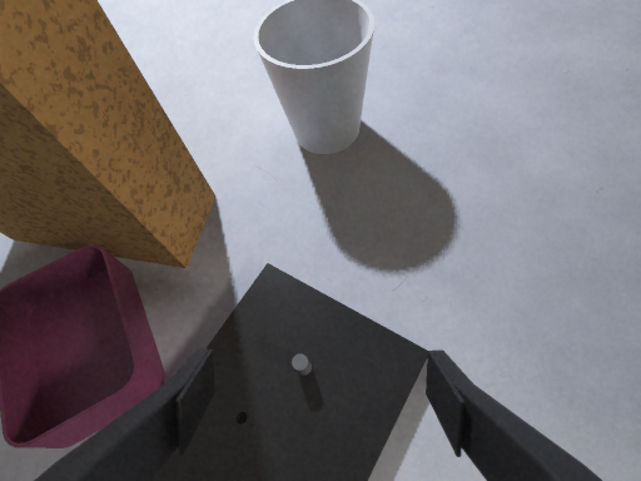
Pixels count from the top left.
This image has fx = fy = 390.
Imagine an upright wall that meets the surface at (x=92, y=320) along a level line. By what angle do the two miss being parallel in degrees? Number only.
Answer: 90
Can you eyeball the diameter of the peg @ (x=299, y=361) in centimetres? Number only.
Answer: 1
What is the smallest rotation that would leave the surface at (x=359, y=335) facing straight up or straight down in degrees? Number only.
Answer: 0
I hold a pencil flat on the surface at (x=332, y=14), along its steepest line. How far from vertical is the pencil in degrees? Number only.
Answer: 8
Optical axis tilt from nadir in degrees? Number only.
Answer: 29
